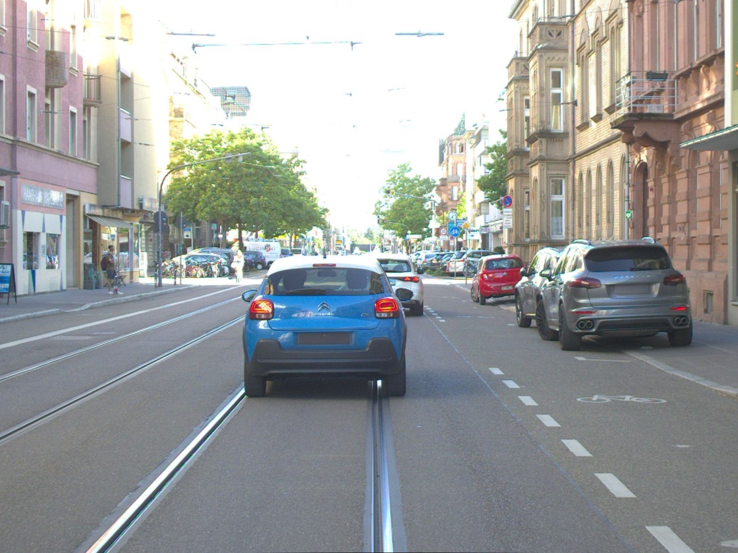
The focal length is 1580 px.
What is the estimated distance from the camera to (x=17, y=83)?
48448mm

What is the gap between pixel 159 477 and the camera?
10.8 meters

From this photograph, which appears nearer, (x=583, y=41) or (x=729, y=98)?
(x=729, y=98)

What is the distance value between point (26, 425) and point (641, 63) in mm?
29965

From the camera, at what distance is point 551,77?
54.5m

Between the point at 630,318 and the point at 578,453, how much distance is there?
1169 cm

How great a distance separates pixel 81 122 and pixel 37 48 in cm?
722

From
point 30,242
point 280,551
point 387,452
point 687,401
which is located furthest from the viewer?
point 30,242

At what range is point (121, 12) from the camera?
210 feet

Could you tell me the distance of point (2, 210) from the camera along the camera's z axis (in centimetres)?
4600

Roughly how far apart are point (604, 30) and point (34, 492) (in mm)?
41469

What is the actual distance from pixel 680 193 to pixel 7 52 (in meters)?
20.6

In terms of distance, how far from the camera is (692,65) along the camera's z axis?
114 feet

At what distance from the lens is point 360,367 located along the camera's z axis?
1560 centimetres

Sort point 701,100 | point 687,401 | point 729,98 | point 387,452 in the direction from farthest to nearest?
1. point 701,100
2. point 729,98
3. point 687,401
4. point 387,452

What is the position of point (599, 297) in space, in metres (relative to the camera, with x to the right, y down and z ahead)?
(3.46, 0.32, 23.70)

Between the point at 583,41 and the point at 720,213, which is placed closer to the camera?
the point at 720,213

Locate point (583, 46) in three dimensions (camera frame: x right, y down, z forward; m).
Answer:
(7.28, -7.75, 53.54)

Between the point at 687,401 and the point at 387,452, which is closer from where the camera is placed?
the point at 387,452

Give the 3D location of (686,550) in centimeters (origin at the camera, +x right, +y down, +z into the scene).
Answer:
(165, 141, 819)

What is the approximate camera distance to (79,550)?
8200mm

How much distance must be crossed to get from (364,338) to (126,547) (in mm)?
7278

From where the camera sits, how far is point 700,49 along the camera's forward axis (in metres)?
33.8
